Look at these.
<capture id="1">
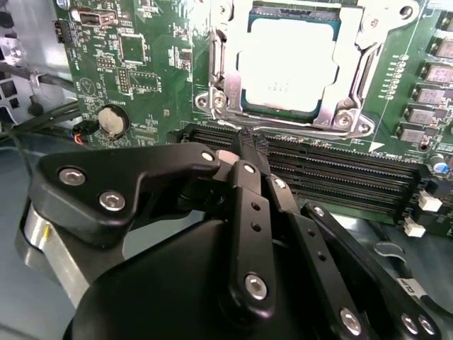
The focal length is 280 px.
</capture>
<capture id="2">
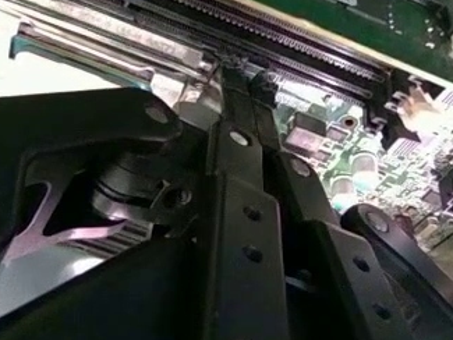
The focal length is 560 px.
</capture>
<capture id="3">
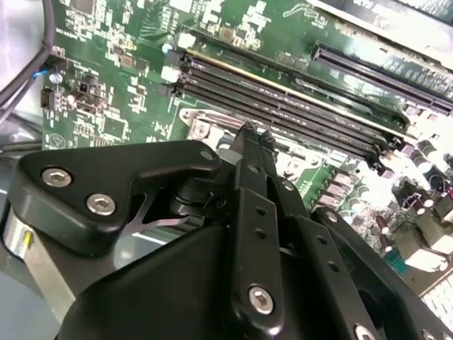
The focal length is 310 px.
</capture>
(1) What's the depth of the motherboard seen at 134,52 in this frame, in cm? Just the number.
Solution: 18.9
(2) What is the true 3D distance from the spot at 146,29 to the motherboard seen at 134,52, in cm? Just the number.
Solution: 1.6
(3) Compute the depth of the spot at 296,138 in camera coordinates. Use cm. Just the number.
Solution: 21.0
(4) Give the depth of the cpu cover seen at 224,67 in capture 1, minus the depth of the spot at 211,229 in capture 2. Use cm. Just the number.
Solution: 6.7
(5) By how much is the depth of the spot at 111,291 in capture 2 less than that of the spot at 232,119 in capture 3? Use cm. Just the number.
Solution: 13.3
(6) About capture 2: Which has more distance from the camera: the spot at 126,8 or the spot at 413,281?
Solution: spot at 126,8
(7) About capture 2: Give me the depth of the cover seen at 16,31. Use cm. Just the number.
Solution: 14.8
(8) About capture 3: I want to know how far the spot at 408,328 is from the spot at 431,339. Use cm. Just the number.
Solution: 0.5
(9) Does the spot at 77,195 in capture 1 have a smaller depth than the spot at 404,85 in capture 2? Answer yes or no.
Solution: yes
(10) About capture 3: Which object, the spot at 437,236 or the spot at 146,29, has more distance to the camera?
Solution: spot at 437,236
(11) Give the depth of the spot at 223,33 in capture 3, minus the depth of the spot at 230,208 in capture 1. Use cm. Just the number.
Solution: 8.4
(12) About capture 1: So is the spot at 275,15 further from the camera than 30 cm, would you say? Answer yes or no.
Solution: no
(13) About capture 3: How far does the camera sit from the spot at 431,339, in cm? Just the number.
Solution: 7.7
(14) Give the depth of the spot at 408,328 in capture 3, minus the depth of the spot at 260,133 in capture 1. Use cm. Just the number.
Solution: -9.3
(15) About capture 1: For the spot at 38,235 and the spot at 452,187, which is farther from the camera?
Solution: spot at 452,187
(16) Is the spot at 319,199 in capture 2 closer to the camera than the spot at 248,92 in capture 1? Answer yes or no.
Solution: yes
